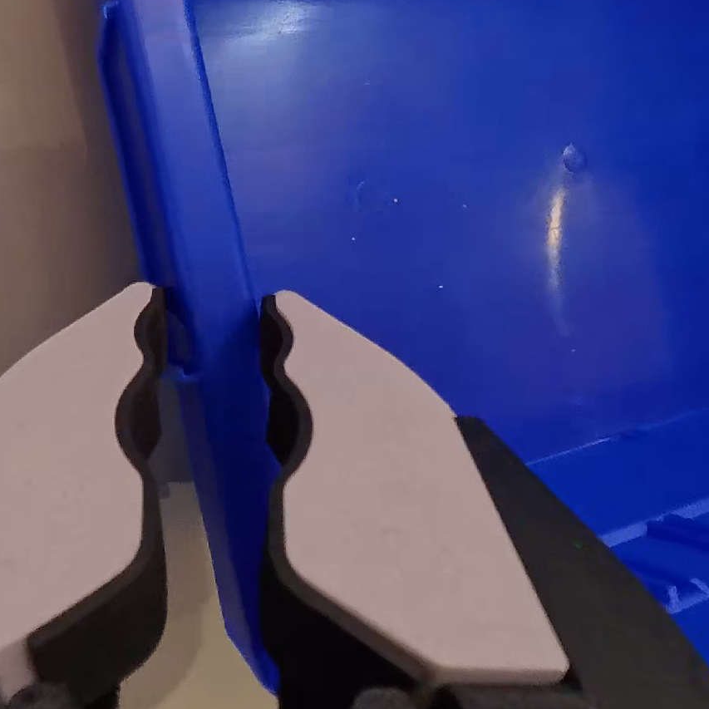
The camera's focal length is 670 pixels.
Can you estimate how far the surface at column 15, row 623 is from the surface at column 35, row 576? Answer: ~0.2 inches
How big is the depth gap between the surface at column 531, row 440 and the surface at column 558, row 698? Answer: ~6.2 inches
Say how much deeper the surface at column 41, row 315 sits than the surface at column 15, row 623. Answer: ~3.9 inches
What's the distance from my viewpoint to the surface at column 100, row 689? Answer: ~2.8 inches
How far back from the lens is the surface at column 423, row 450? Answer: ~3.7 inches
For this image, determine the depth of the surface at column 35, row 576. Answer: ~2.6 inches
